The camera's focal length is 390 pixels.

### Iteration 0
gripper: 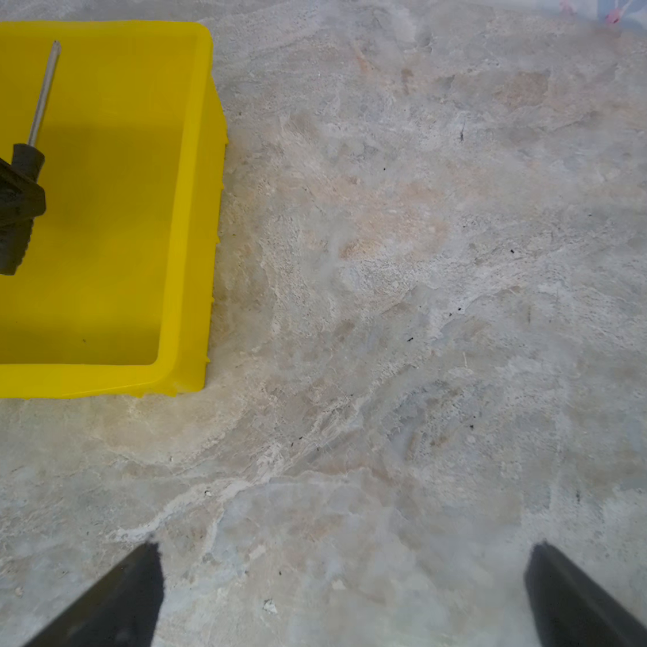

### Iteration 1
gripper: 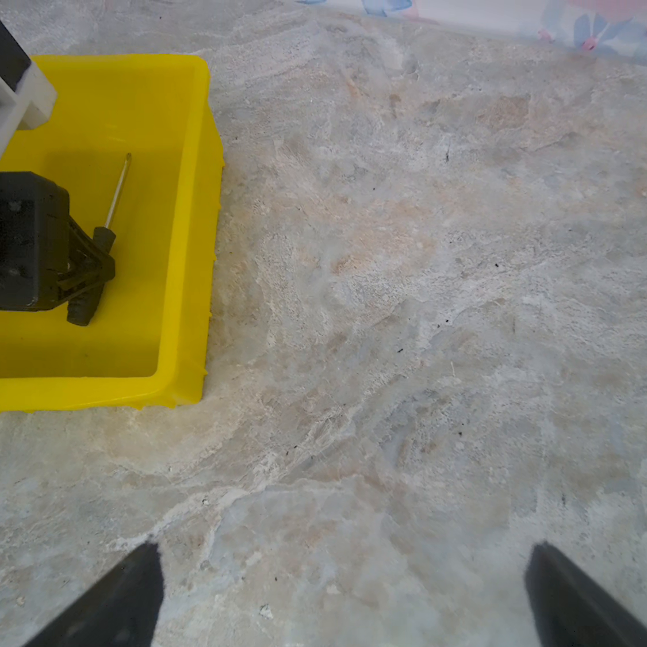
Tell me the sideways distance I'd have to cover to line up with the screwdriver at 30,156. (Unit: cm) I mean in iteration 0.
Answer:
That's 19.6 centimetres to the left.
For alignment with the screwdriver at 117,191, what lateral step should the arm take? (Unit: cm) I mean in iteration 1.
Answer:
It comes to 19.6 centimetres to the left.
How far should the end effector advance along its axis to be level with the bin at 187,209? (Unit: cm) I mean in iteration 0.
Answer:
The bin at 187,209: 17.7 centimetres.
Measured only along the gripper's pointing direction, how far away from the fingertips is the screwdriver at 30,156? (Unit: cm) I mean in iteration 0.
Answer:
Roughly 20.4 centimetres ahead of the tips.
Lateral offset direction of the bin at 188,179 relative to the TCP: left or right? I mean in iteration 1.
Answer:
From what I can see, left.
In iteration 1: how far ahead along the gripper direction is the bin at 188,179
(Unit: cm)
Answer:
21.3 centimetres along the approach axis.
